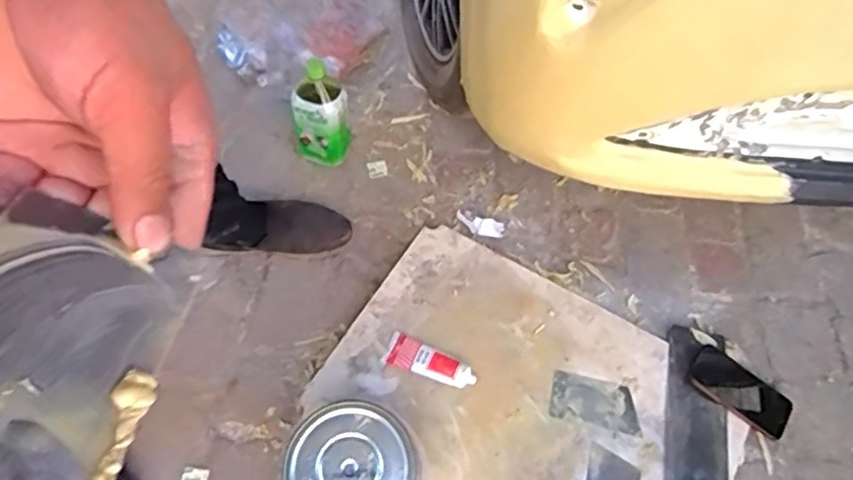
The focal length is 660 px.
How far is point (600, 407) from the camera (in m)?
0.976
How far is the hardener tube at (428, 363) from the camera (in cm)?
98.2
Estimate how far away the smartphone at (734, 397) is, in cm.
99.5
